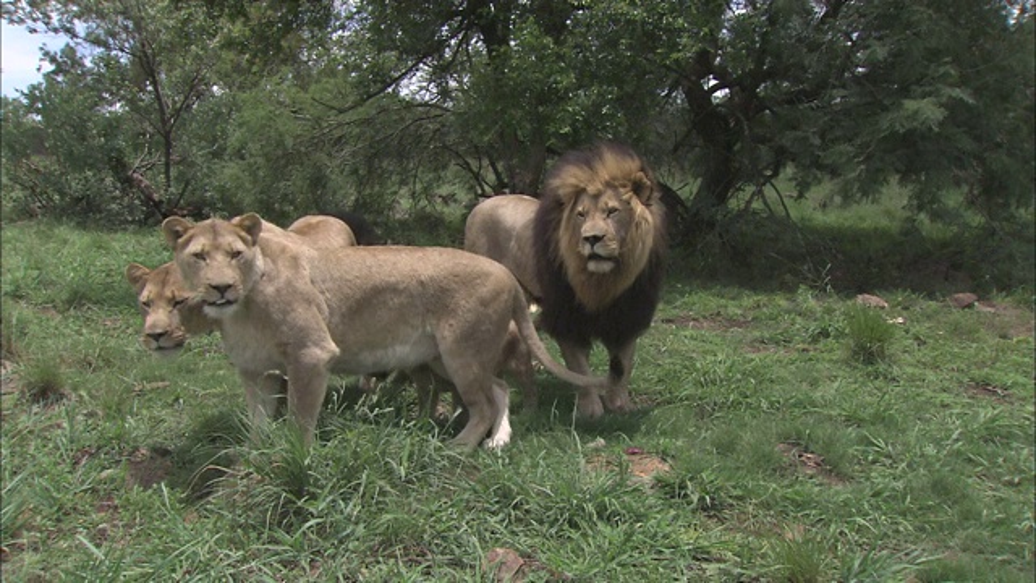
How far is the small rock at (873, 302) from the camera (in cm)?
830.5
